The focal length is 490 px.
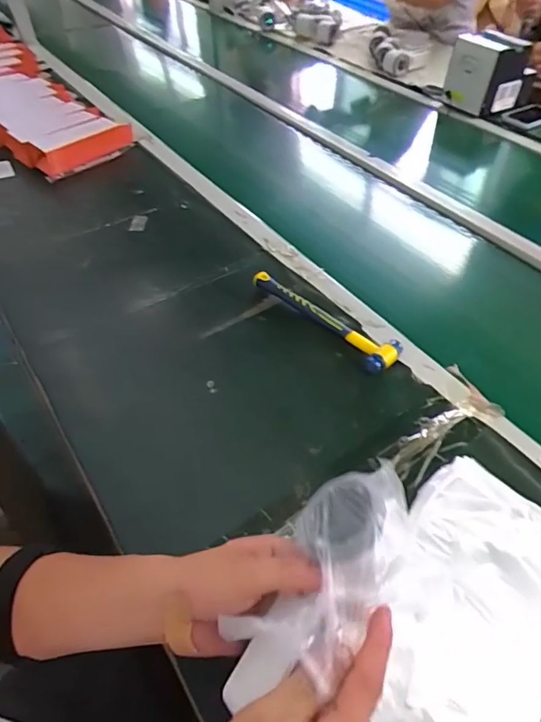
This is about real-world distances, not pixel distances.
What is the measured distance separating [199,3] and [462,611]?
7.293 ft

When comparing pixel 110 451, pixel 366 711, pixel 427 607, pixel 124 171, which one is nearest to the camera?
pixel 366 711

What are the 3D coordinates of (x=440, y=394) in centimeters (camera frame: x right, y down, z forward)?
(21.2, 4.2, 60.8)

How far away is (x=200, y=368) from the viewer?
647mm

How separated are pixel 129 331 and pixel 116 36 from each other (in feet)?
5.021

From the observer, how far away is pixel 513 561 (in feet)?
1.343

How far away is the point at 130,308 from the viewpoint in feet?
2.349

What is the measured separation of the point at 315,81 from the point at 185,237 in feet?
3.840

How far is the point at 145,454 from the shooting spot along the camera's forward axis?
0.568 metres

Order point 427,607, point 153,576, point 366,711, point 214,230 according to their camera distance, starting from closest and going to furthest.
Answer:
point 366,711 → point 153,576 → point 427,607 → point 214,230

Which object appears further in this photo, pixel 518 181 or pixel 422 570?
pixel 518 181

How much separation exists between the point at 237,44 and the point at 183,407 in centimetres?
173.0

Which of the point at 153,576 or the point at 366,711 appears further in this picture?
the point at 153,576

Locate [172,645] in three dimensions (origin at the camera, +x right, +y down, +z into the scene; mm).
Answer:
(-67, 193, 331)

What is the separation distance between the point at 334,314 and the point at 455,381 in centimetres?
18.7

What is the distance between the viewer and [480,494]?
17.40 inches

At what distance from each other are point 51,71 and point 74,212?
28.96 inches

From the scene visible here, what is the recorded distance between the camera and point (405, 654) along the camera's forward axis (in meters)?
0.369

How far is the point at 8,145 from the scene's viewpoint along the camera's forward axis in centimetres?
104.2

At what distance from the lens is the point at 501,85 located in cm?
111.8

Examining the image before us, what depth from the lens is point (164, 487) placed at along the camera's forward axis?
1.828ft

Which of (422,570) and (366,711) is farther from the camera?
(422,570)

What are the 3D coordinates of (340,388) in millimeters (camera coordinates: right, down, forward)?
(87, 35, 608)
